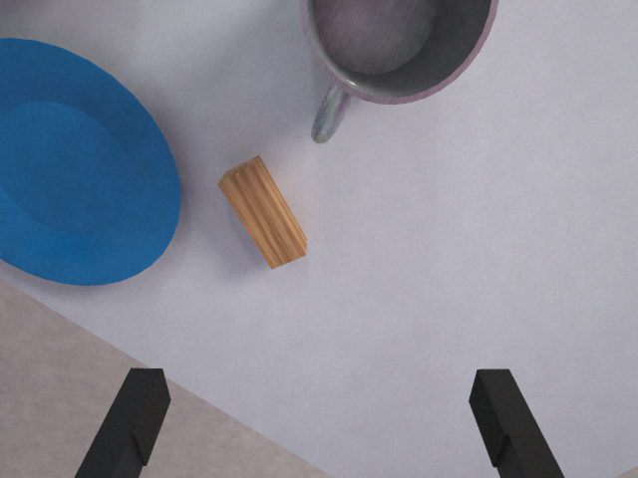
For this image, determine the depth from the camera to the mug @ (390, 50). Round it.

I'd estimate 0.27 m.

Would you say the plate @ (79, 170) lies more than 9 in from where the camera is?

yes

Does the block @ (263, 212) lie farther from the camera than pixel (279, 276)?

no

